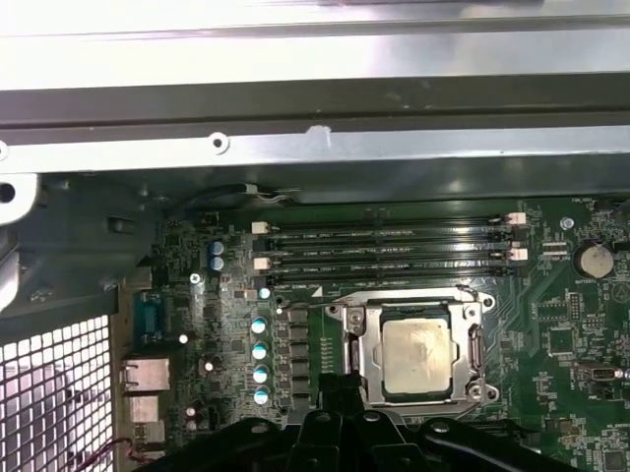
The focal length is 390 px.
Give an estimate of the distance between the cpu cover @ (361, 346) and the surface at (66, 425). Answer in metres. It's about 0.148m.
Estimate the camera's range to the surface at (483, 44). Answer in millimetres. 267mm.
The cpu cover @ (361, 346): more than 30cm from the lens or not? No.
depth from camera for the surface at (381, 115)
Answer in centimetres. 8.8cm, roughly.
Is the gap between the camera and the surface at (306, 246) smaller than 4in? No.
